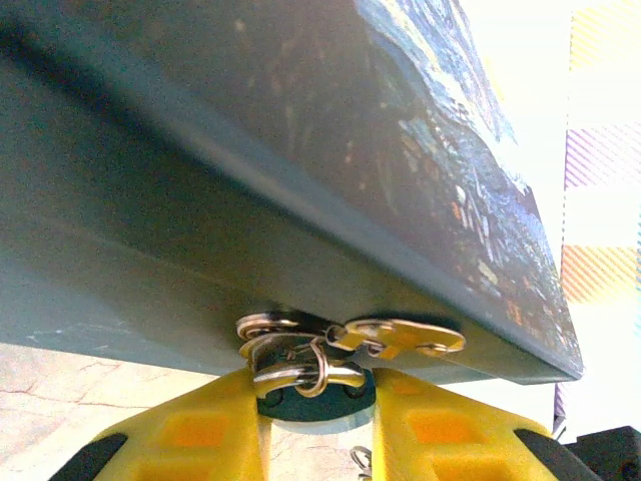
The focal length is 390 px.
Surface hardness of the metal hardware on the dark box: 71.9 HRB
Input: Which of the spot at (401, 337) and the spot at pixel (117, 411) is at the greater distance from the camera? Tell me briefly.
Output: The spot at pixel (117, 411) is farther.
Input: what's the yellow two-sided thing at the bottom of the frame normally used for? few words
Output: gripping and holding objects
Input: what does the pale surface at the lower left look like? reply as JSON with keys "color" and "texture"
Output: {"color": "beige", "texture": "cracked or veined, like stone or tile"}
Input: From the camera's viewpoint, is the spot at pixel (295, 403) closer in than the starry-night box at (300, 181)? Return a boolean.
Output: false
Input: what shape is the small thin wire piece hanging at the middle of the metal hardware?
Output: It's a small round ring or loop.
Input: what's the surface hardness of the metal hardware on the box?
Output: The metal hardware's surface hardness is 71.9 HRB.
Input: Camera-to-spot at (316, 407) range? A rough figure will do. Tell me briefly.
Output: Its depth is about 0.08 m.
